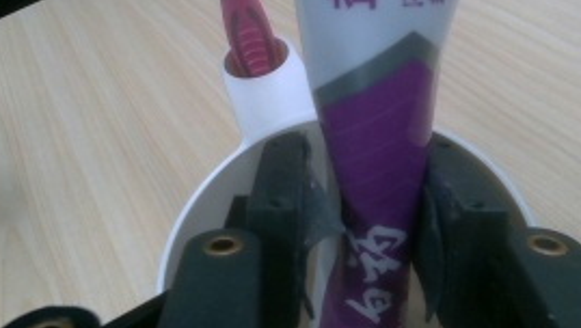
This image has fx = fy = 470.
Along the camera's viewing axis, point [227, 249] is 7 cm out.
The depth of point [106, 74] is 31 cm.
Depth-wise, of point [528, 85] and point [182, 7], the nearer is point [528, 85].
The range from the camera to point [44, 137] is 29 cm.
In camera coordinates, point [357, 251] has a depth of 8 cm.
The distance from the camera to point [11, 316] comes out to 21 cm.
The real-world distance between point [227, 249] and point [528, 85] is approximately 22 cm.
The straight-line distance between point [357, 251] and point [11, 316] is 20 cm.
